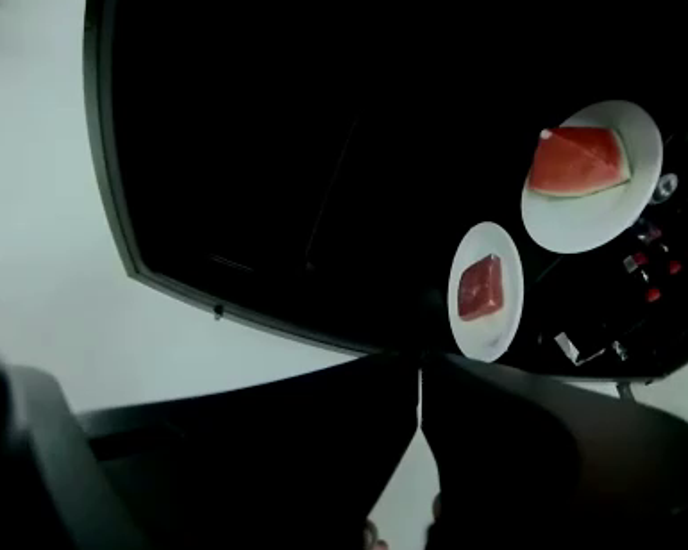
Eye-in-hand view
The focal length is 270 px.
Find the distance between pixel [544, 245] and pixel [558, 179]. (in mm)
61 millimeters
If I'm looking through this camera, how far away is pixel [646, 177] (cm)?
9.9 centimeters
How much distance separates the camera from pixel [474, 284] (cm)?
26.9 centimeters
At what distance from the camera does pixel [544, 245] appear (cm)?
19.1 centimeters
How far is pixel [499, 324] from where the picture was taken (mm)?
232 millimeters
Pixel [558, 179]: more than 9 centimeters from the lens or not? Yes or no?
yes
